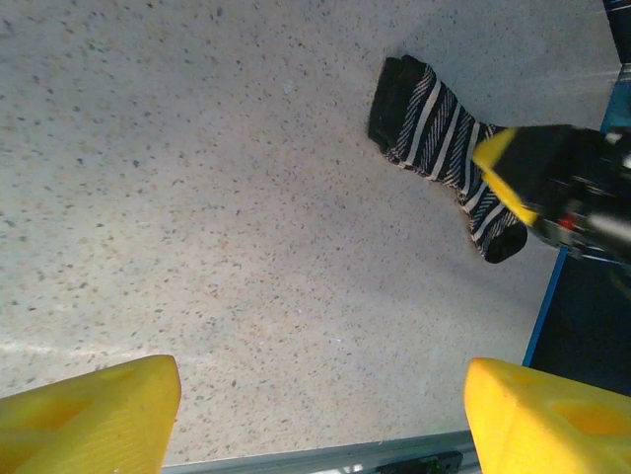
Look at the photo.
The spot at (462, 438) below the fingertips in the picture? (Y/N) Y
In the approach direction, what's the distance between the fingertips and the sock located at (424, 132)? about 306 mm
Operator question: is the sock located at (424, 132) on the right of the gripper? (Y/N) Y
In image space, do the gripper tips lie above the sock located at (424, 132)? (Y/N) N
